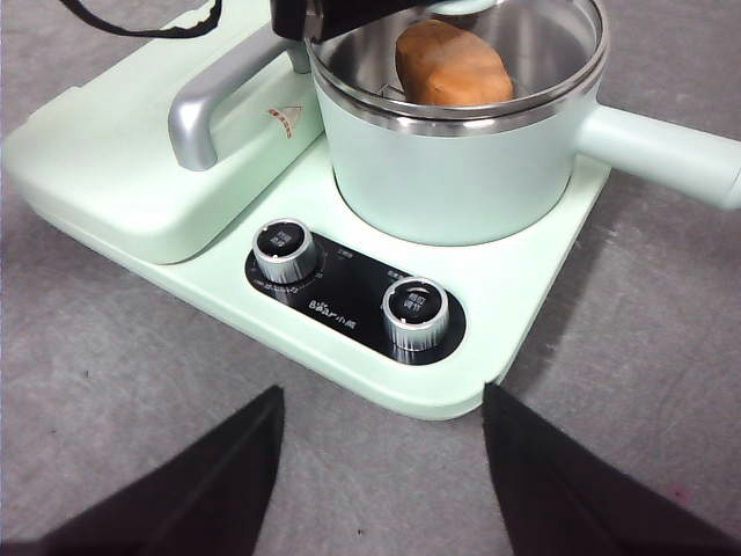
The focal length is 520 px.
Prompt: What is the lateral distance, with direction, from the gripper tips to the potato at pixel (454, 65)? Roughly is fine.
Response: right 4 cm

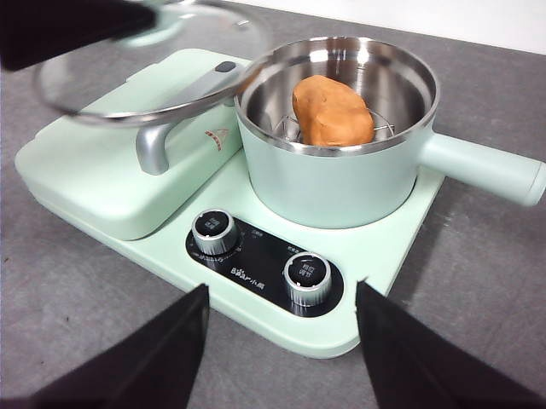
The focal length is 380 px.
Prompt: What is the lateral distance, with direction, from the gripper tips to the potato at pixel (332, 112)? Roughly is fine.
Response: right 4 cm

